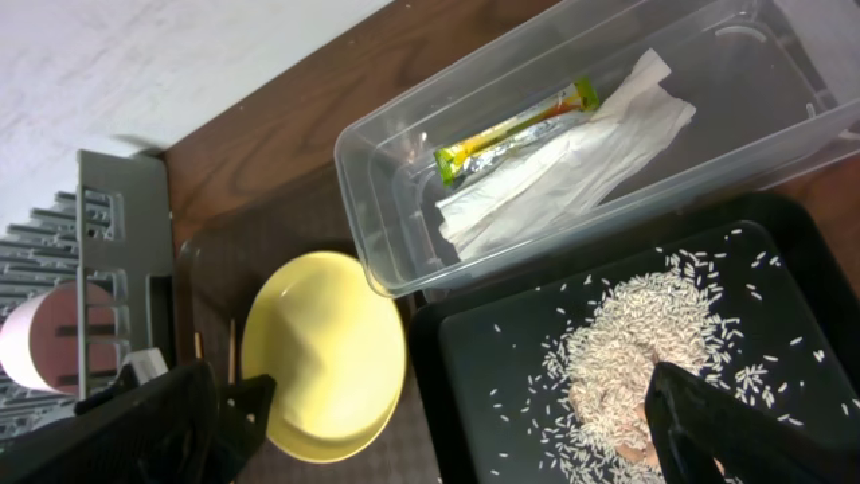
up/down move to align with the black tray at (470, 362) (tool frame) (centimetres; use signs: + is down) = 16.8
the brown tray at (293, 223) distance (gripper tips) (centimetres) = 39.3
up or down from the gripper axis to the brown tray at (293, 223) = down
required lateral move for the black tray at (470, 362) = right
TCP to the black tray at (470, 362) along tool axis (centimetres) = 21.2
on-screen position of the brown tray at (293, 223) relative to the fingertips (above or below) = above
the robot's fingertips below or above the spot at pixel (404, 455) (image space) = above
